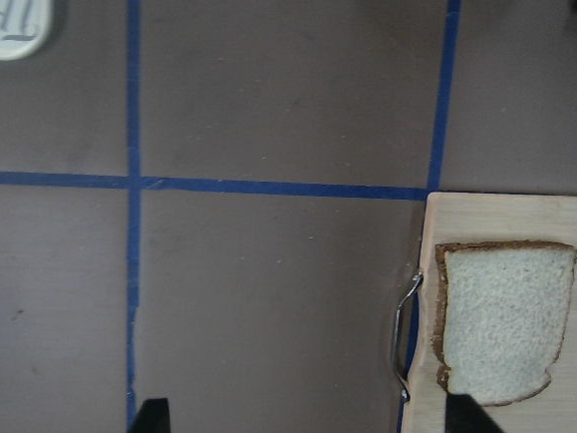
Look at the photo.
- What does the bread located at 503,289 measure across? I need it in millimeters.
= 102
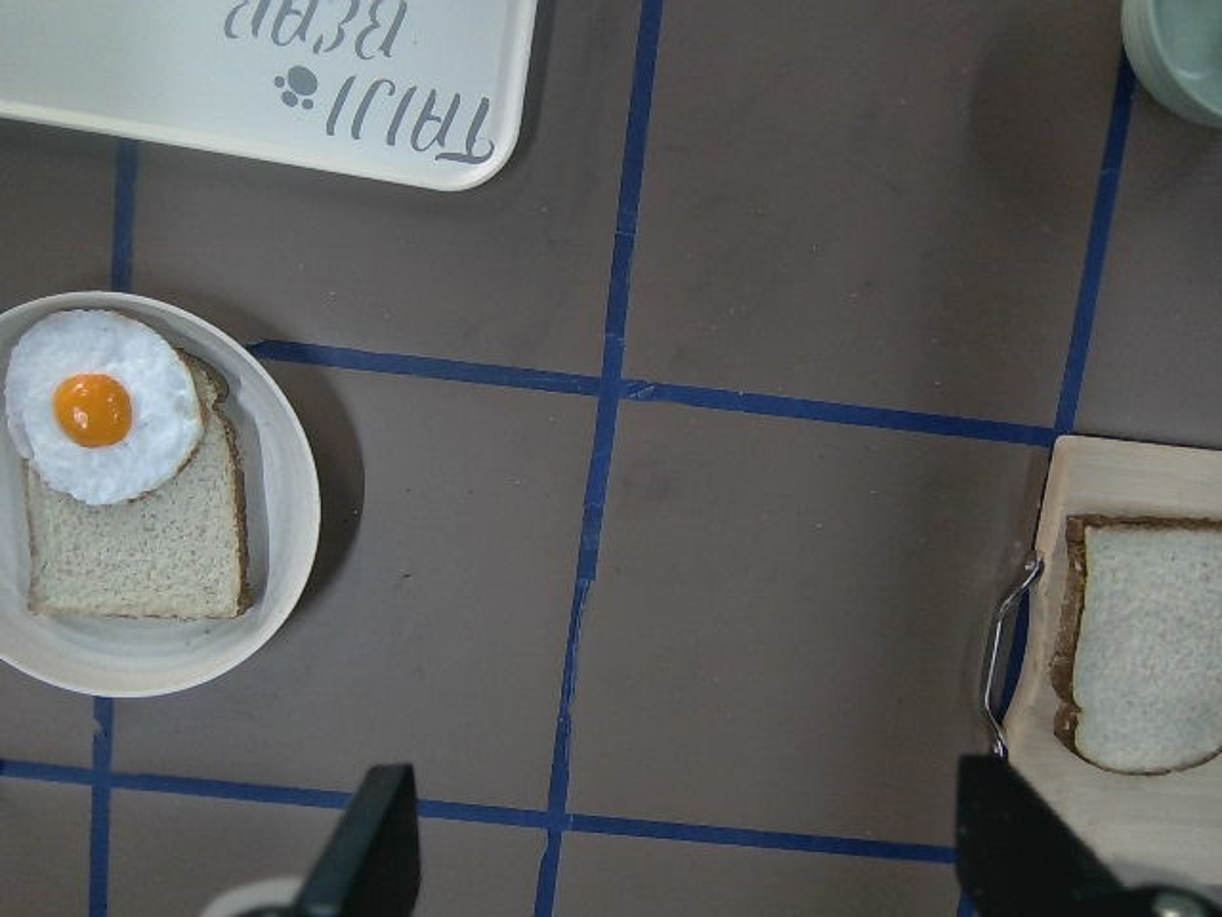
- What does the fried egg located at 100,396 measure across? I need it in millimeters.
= 90
